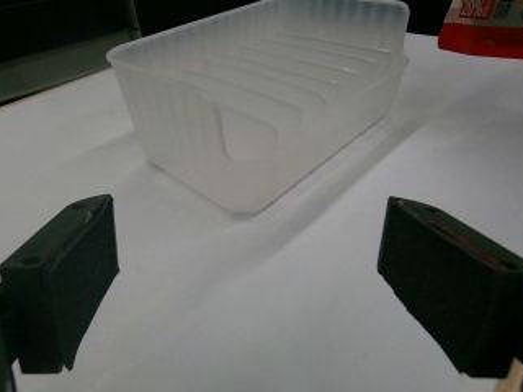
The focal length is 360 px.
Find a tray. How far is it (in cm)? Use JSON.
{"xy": [260, 105], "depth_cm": 26.6}
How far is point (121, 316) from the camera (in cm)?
19.6
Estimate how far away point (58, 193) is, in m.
0.29
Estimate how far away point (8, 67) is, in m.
1.54
